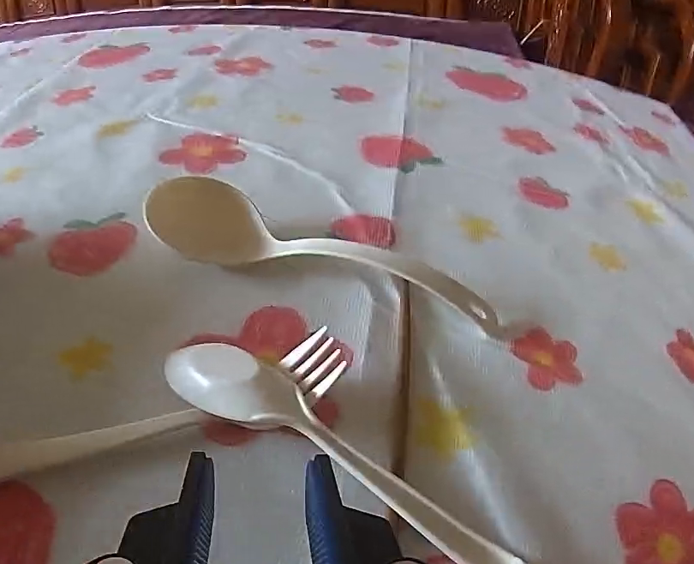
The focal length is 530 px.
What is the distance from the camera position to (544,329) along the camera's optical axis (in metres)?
0.23

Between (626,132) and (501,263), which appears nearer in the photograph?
(501,263)

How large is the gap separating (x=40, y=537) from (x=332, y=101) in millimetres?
355

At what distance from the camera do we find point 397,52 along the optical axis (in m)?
0.51

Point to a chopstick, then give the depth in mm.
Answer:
[404, 381], 205 mm

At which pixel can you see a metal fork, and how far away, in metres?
(302, 369), 0.186 metres

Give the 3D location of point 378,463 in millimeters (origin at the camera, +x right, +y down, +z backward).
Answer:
(12, 63, -178)

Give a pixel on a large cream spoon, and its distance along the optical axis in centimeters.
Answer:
(212, 227), 24.3 centimeters

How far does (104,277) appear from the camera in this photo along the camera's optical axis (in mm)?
235

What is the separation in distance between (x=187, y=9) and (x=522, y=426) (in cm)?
117.0

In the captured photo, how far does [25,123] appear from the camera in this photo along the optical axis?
36.6 centimetres

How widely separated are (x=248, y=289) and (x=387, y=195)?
0.11 metres

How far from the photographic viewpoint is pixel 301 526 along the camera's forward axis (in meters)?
0.16

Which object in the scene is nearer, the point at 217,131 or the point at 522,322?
the point at 522,322

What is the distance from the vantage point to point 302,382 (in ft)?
0.60

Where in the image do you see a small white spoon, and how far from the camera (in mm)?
[220,377], 178 mm

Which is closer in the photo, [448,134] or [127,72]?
[448,134]

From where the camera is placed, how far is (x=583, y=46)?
0.68 metres

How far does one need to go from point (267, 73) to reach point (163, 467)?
0.37 metres

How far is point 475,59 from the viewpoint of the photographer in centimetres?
52.0

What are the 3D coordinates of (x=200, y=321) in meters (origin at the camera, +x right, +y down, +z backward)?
(-0.062, 0.017, -0.219)
